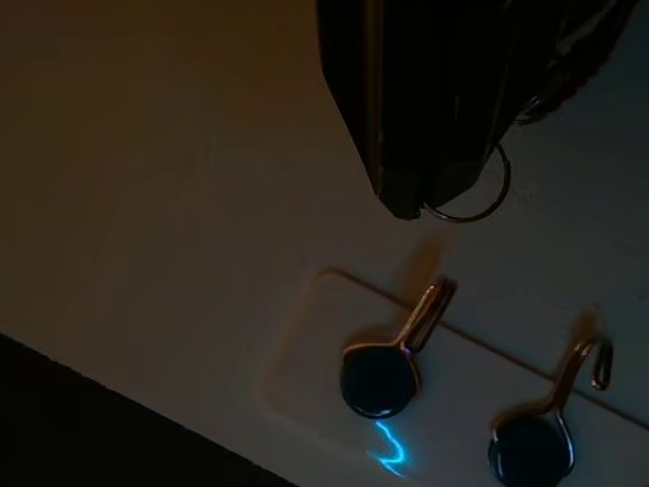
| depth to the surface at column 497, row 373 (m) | 0.147 |
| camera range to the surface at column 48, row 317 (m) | 0.161 |
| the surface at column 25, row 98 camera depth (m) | 0.160 |
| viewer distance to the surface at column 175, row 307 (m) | 0.157 |
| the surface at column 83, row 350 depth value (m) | 0.161 |
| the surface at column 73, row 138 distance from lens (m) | 0.159 |
